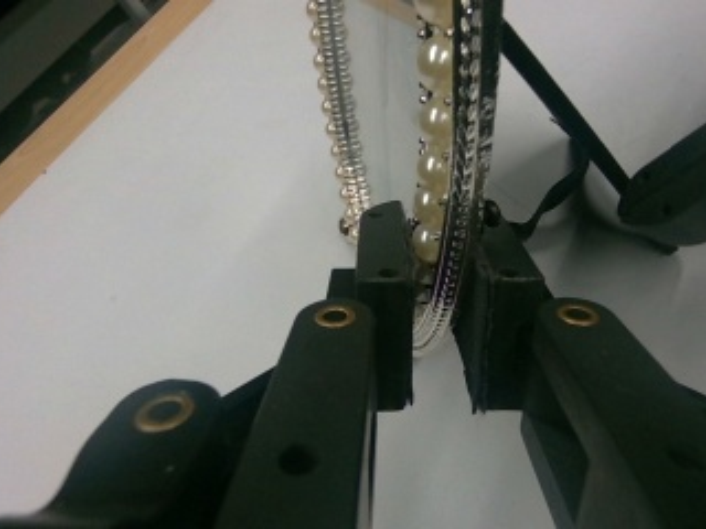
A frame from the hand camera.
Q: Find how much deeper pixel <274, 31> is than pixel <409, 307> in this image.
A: 23.2 cm
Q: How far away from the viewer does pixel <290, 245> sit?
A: 21.4 cm
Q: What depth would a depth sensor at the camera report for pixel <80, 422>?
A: 20.2 cm
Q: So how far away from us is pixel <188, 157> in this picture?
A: 27.4 cm
